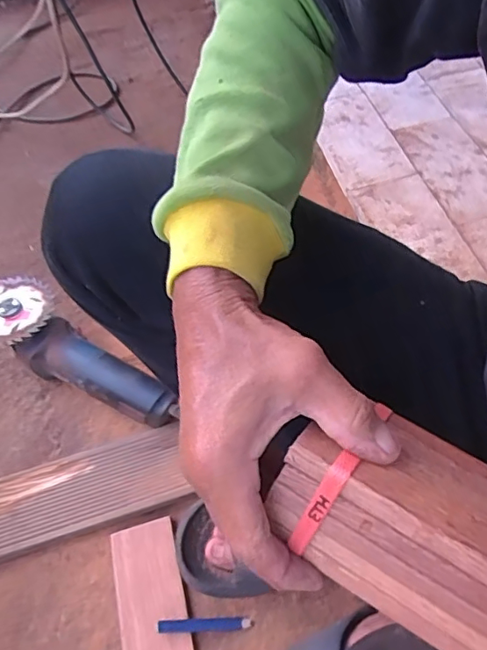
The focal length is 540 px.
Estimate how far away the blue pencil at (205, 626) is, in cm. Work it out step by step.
Edges: (156, 627), (254, 622)
True span parallel to the image plane ≈ 9.6 cm
Span in pixels = √((254 - 156)² + (627 - 622)²) = 98 px
Distance = focal length · true span / span in pixels = 540 · 9.6 / 98 = 52.9 cm
